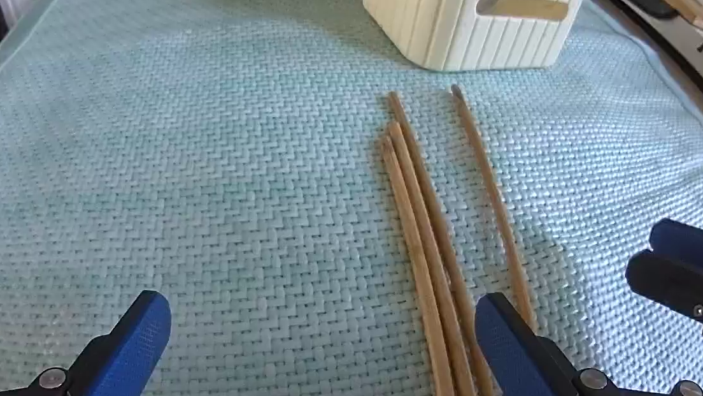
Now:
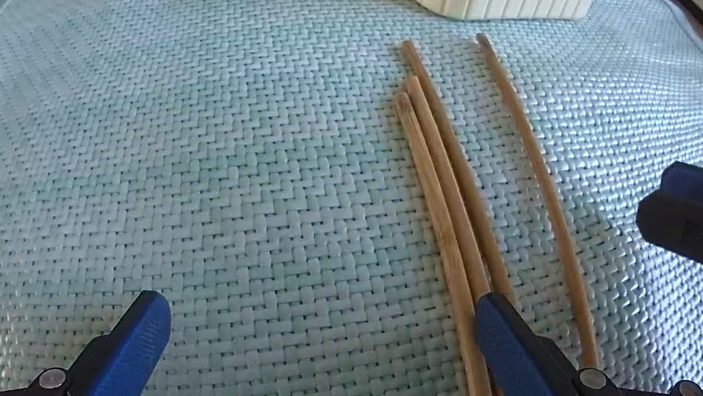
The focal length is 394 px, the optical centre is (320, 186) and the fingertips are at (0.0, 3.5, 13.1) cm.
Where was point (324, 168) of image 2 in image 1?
[322, 195]
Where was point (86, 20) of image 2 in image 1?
[117, 56]
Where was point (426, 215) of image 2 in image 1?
[401, 232]
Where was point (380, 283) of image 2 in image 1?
[363, 282]
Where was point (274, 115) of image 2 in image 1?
[283, 152]
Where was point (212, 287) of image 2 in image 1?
[235, 282]
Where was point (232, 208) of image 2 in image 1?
[250, 223]
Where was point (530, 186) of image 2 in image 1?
[486, 212]
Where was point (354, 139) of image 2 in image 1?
[346, 172]
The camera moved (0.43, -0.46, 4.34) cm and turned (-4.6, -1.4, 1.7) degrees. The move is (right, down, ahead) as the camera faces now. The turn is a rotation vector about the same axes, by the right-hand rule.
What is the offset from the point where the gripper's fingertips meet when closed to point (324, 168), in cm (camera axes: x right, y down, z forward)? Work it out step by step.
In image 1: (322, 195)
Lens distortion: small
Corrected for the turn = (322, 195) rotated by (4.6, 1.4, -1.7) degrees = (331, 163)
Parallax in x = 331 - 324 = 7 px, too small to triangulate
Estimated depth ≈ 15.3 cm
Right of the camera = (x - centre x) · depth / focal length = (324 - 320) · 15.3 / 394 = 0.2 cm
Down from the camera = (y - centre y) · depth / focal length = (168 - 186) · 15.3 / 394 = -0.7 cm
Offset = (right, down, depth) - fingertips = (0.2, -0.7, 15.3) - (0.0, 3.5, 13.1) = (0.2, -4.2, 2.2) cm
Would closing now pinch that exact spot? no
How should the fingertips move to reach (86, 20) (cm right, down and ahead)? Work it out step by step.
In image 1: (117, 56)
Lens distortion: too large to triangulate
Estimated depth ≈ 21.7 cm
Right of the camera ≈ -15.9 cm
Down from the camera ≈ -11.3 cm
Offset = (right, down, depth) - fingertips = (-15.9, -11.3, 21.7) - (0.0, 3.5, 13.1) = (-15.9, -14.8, 8.6) cm
Would closing now pinch that exact spot? no
